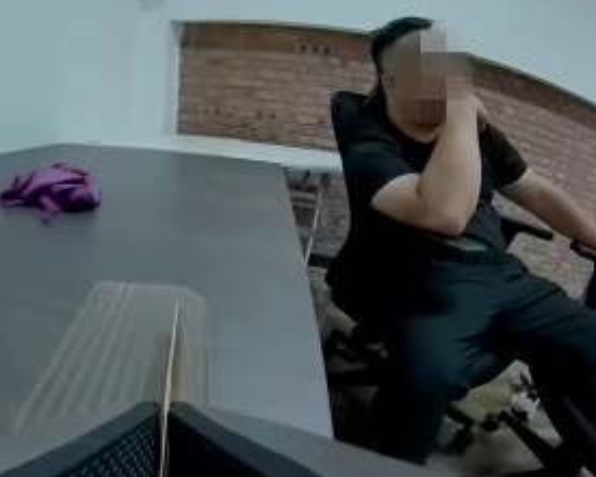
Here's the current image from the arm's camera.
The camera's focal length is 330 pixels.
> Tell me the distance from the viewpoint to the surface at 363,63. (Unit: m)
1.812 meters from the camera.
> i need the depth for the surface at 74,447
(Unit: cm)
Looks like 5.8 centimeters.
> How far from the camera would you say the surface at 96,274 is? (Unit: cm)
About 20.3 centimeters.
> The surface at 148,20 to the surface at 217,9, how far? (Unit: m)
Looks like 0.373 meters.
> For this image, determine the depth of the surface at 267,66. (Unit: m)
1.764 meters.
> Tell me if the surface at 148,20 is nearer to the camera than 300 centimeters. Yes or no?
yes
